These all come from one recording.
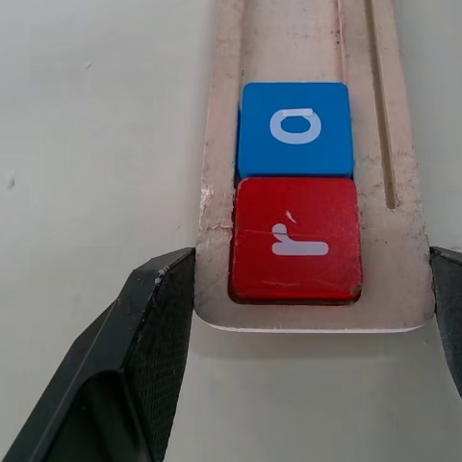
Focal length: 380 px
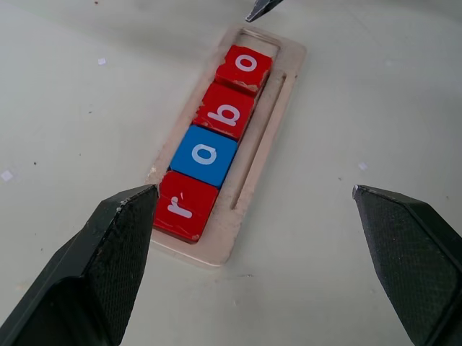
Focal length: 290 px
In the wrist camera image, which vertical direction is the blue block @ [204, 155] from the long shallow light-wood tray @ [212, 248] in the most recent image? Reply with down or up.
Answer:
up
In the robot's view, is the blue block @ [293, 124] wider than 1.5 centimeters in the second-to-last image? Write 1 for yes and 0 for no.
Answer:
1
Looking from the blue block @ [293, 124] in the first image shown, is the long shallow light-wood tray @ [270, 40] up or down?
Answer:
up
